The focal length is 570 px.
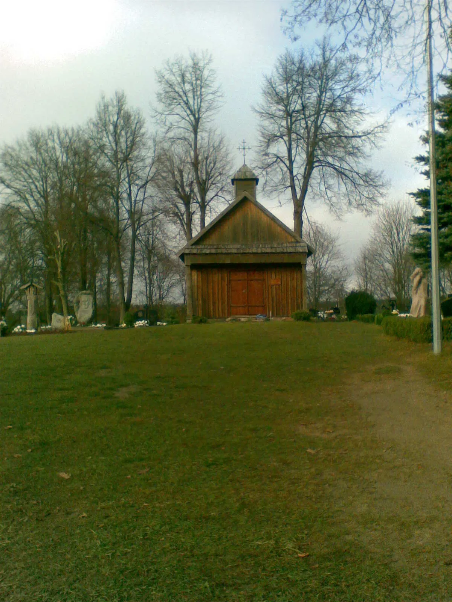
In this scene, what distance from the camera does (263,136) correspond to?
110 feet

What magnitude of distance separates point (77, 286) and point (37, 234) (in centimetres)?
726

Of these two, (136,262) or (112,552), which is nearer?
(112,552)

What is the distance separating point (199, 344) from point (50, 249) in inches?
1088

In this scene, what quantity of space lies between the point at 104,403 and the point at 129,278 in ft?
111

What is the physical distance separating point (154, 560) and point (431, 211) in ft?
36.7

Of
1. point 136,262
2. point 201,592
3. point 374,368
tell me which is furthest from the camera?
point 136,262

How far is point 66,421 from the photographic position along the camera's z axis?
818cm

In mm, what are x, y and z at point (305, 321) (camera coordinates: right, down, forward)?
(3355, 865, 23875)

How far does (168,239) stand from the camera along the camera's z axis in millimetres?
44625

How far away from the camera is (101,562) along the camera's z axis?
4.25 meters

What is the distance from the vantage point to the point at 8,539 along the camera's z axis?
465cm

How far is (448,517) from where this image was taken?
16.5 ft

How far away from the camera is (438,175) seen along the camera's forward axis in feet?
46.3

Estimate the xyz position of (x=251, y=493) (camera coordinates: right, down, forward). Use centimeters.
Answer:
(26, 197, 578)

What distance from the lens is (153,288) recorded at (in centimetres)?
6244

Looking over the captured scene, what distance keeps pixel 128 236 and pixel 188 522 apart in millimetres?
41438

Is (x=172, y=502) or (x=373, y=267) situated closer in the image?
(x=172, y=502)

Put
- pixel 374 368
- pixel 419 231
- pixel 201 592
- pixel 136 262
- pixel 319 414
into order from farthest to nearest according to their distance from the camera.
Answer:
pixel 136 262 > pixel 419 231 > pixel 374 368 > pixel 319 414 > pixel 201 592

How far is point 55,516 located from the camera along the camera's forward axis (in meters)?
5.14

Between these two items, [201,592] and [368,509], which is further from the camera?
[368,509]

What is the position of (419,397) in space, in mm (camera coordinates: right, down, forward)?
(3387, 1695, 9945)

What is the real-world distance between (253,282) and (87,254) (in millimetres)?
20236
